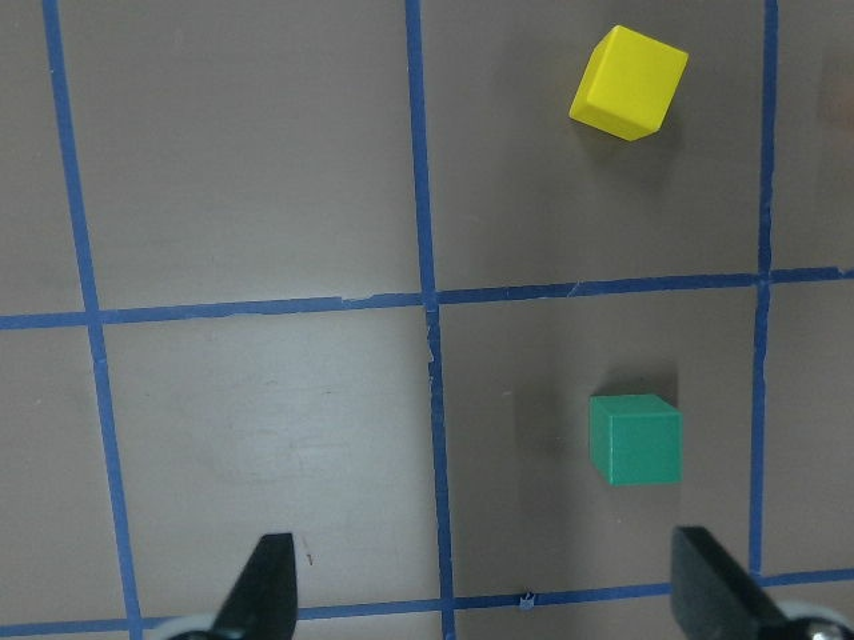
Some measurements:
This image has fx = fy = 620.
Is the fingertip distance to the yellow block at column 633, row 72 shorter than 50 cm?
Yes.
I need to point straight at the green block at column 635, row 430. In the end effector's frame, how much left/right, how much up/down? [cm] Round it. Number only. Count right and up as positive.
(12, -4)
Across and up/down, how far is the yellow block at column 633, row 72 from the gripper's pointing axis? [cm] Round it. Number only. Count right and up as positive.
(11, 18)
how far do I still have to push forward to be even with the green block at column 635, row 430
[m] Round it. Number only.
0.25
